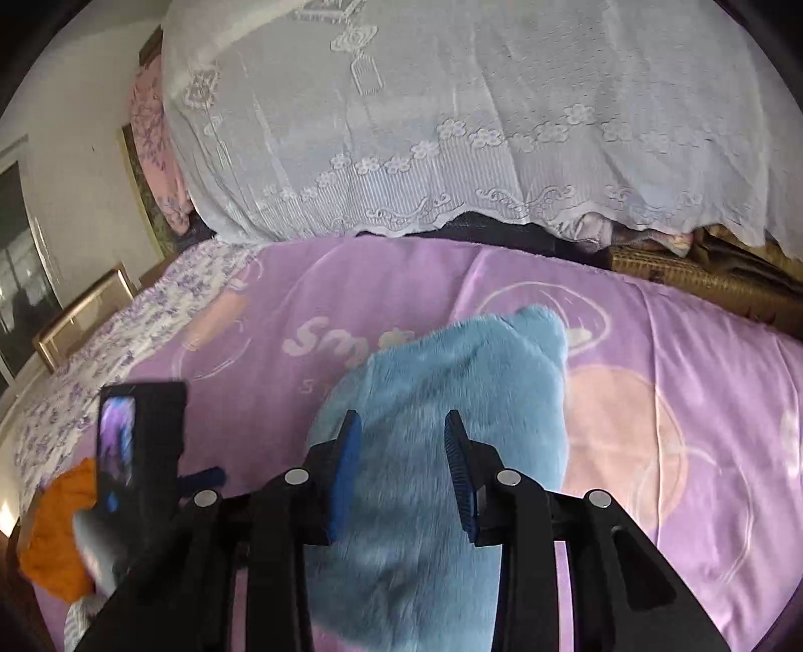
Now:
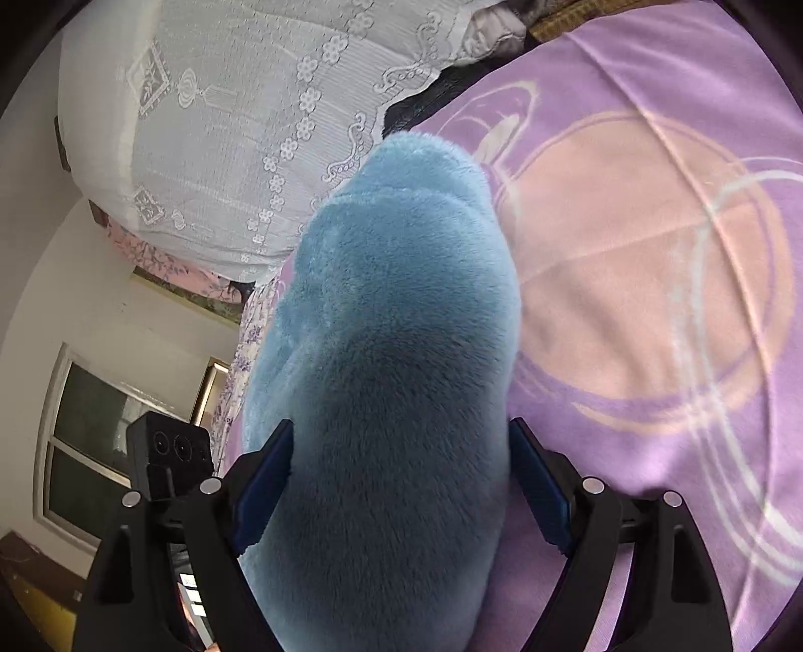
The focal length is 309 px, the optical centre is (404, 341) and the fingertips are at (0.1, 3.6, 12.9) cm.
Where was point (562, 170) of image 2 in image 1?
[601, 389]
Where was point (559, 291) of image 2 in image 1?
[580, 459]
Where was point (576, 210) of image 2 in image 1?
[601, 420]
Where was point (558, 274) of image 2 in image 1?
[583, 451]
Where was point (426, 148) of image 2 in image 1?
[559, 331]
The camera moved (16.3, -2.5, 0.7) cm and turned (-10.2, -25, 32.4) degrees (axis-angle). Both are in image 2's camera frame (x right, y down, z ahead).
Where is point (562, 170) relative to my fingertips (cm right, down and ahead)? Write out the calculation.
Match in image 1: (601, 389)
Lens distortion: too large to triangulate
Depth by eye ≈ 12.7 cm
Right of the camera ≈ 8.2 cm
Down from the camera ≈ -8.9 cm
Offset = (right, down, depth) - fingertips = (8.2, -8.9, 12.7) - (0.1, 3.6, 12.9) = (8.1, -12.5, -0.2) cm
Would closing now pinch that exact spot? no
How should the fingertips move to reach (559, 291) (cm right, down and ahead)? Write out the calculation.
Match in image 1: (580, 459)
Lens distortion: too large to triangulate
Depth by eye ≈ 11.4 cm
Right of the camera ≈ 6.3 cm
Down from the camera ≈ -2.1 cm
Offset = (right, down, depth) - fingertips = (6.3, -2.1, 11.4) - (0.1, 3.6, 12.9) = (6.2, -5.7, -1.5) cm
Would closing now pinch that exact spot? no
